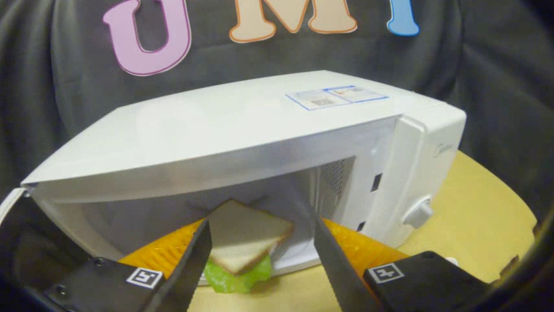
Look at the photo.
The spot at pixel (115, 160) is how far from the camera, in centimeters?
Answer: 11.6 centimeters.
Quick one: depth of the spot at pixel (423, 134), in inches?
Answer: 5.4 inches.
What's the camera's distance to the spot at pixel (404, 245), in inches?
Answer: 10.7 inches.
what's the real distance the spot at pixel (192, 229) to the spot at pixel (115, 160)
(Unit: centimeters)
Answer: 7.9 centimeters.
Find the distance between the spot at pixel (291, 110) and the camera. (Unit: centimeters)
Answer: 17.8 centimeters.
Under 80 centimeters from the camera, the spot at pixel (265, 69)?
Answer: Yes.
